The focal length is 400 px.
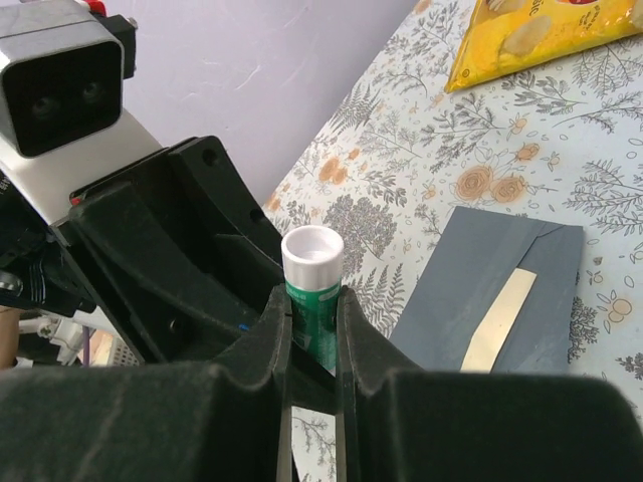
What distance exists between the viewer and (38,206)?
143 mm

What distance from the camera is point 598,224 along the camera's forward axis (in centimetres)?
28.9

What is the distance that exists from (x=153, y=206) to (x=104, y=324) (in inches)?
14.54

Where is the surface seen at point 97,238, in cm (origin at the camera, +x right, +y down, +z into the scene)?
(-7.5, -0.2, 13.2)

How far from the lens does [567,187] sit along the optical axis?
1.046 ft

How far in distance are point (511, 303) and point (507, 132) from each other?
180 millimetres

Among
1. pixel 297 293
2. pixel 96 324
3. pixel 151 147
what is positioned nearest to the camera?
pixel 297 293

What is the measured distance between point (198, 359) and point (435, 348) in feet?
0.79

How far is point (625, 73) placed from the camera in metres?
0.32

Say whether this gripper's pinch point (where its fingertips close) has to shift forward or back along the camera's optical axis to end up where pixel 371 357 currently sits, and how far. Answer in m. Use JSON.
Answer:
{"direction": "back", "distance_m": 0.065}

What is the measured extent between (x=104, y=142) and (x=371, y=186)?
15.57 inches

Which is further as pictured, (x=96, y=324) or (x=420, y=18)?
(x=420, y=18)

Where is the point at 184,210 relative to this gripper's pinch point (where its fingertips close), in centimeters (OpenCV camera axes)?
(-5.9, -3.4, 2.3)

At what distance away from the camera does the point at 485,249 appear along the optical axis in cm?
35.2

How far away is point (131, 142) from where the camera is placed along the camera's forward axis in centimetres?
17.0

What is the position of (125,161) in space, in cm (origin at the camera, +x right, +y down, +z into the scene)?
(-8.3, -3.6, 16.6)

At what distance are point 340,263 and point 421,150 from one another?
39.1 centimetres

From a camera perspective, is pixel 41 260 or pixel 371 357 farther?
pixel 41 260

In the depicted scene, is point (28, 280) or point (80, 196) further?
point (28, 280)

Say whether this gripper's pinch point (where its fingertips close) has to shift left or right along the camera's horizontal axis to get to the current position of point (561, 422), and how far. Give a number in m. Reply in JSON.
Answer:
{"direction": "right", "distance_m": 0.020}

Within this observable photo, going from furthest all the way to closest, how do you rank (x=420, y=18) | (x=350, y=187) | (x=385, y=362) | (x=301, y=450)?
(x=420, y=18)
(x=350, y=187)
(x=301, y=450)
(x=385, y=362)

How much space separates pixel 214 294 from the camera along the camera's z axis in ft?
0.48

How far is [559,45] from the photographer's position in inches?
14.09

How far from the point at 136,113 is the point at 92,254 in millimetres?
609

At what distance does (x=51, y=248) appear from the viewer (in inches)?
8.64

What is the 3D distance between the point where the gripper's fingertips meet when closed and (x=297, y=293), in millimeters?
21

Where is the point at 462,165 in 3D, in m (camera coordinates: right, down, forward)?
(0.149, -0.085, 0.417)
